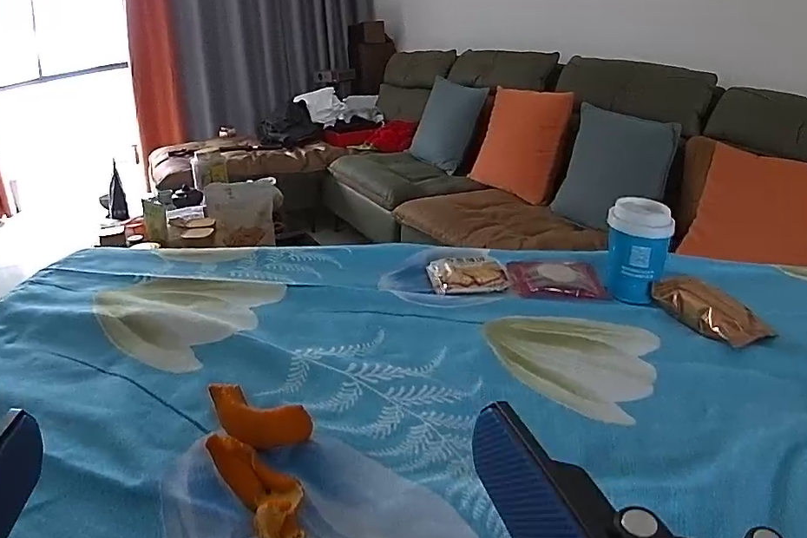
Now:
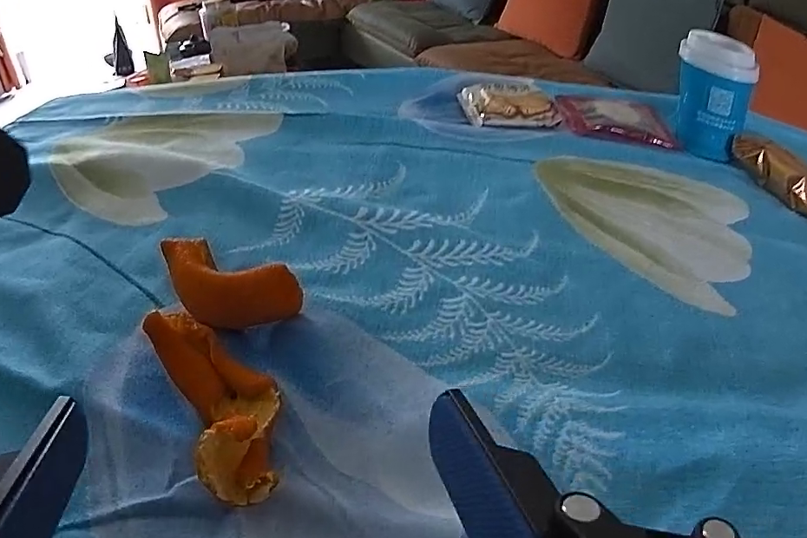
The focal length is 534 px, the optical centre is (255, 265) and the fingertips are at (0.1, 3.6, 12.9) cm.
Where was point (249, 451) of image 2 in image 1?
[286, 520]
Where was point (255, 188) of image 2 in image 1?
[271, 348]
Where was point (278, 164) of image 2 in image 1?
[286, 328]
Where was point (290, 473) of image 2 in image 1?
[310, 537]
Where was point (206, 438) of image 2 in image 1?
[260, 510]
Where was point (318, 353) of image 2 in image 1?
[323, 466]
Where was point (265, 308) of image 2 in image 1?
[287, 434]
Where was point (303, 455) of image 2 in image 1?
[317, 526]
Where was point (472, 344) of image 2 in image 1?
[430, 456]
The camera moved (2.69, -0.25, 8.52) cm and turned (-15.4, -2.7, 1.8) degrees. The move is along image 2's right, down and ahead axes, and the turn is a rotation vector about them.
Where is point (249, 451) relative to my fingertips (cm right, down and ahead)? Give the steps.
Match in image 1: (286, 520)
Lens distortion: too large to triangulate
Estimated depth ≈ 13.8 cm
Right of the camera ≈ -0.2 cm
Down from the camera ≈ 5.0 cm
From the fingertips = (right, down, depth) - fingertips = (-0.2, 5.0, 13.8) - (0.1, 3.6, 12.9) = (-0.3, 1.4, 0.9) cm
Between the fingers? maybe
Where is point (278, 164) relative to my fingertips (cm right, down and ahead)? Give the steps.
Match in image 1: (286, 328)
Lens distortion: small
With the camera's turn undone = (286, 328) rotated by (15.4, 2.7, -1.8) degrees = (311, 182)
Disparity in x = 311 - 278 = 33 px
Pixels from centre = 311 - 255 = 56 px
Depth = (focal length * move right - pixels from centre * move ahead) / disparity = (534 * 2.69 - 56 * 8.52) / 33 = (1436.46 - 477.12) / 33 = 959.34 / 33 = 29.1 cm
Right of the camera = (x - centre x) * depth / focal length = (278 - 255) * 29.1 / 534 = 1.3 cm
Down from the camera = (y - centre y) * depth / focal length = (164 - 265) * 29.1 / 534 = -5.5 cm
From the fingertips = (right, down, depth) - fingertips = (1.3, -5.5, 29.1) - (0.1, 3.6, 12.9) = (1.2, -9.1, 16.2) cm
Between the fingers? no
